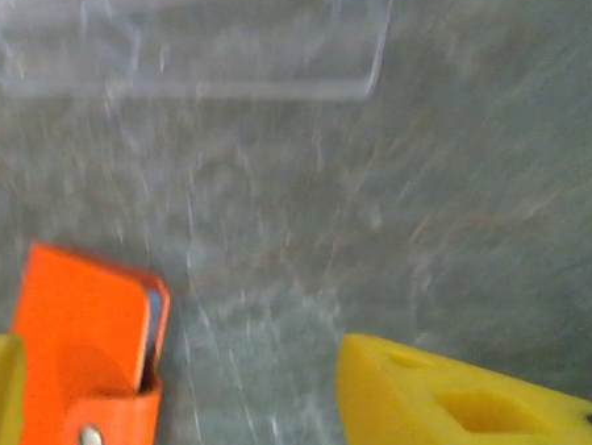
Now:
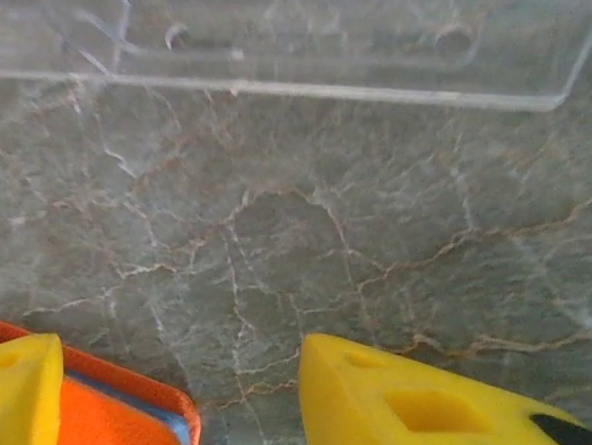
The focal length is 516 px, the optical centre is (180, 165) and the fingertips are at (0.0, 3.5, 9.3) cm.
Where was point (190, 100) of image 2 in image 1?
[173, 103]
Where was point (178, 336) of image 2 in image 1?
[157, 248]
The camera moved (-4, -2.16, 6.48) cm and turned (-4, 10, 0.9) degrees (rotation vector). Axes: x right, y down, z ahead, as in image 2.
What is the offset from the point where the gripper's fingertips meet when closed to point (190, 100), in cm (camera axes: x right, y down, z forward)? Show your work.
Same point in image 1: (173, 103)
Lens distortion: small
With the camera's turn undone = (173, 103) rotated by (4, -10, -0.9) degrees = (80, 65)
Shift in x = 80 - 190 = -110 px
Pixels from centre = 80 - 180 = -100 px
Depth = (focal length · move right - pixels from centre · move ahead) / shift = (516 · (-4) - (-100) · 6.48) / (-110) = (-2064 - (-648)) / (-110) = -1416 / (-110) = 12.9 cm
Right of the camera = (x - centre x) · depth / focal length = (190 - 180) · 12.9 / 516 = 0.2 cm
Down from the camera = (y - centre y) · depth / focal length = (100 - 165) · 12.9 / 516 = -1.6 cm
Offset = (right, down, depth) - fingertips = (0.2, -1.6, 12.9) - (0.0, 3.5, 9.3) = (0.2, -5.1, 3.6) cm
Between the fingers? no
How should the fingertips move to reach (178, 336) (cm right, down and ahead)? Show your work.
Same point in image 1: (157, 248)
Lens distortion: small
With the camera's turn undone = (157, 248) rotated by (4, -10, -0.9) degrees = (67, 214)
Shift in y = 214 - 336 = -122 px
Pixels from centre = 214 - 165 = 49 px
Depth = (focal length · move down - pixels from centre · move ahead) / shift = (516 · (-2.16) - 49 · 6.48) / (-122) = (-1114.56 - 317.52) / (-122) = -1432.08 / (-122) = 11.7 cm
Right of the camera = (x - centre x) · depth / focal length = (178 - 180) · 11.7 / 516 = 0.0 cm
Down from the camera = (y - centre y) · depth / focal length = (336 - 165) · 11.7 / 516 = 3.9 cm
Offset = (right, down, depth) - fingertips = (0.0, 3.9, 11.7) - (0.0, 3.5, 9.3) = (0.0, 0.4, 2.4) cm
Between the fingers? no
